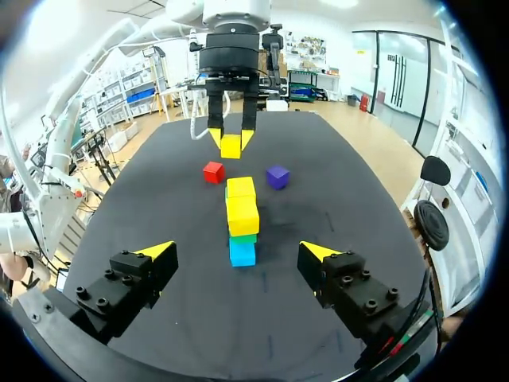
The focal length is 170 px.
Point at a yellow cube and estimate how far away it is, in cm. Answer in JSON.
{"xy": [242, 215], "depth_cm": 16.1}
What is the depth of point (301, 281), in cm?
18.0
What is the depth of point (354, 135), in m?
2.110
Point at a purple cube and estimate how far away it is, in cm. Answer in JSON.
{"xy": [278, 175], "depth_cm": 29.6}
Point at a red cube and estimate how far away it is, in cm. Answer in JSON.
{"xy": [215, 170], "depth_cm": 31.5}
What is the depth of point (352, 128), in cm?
231.3
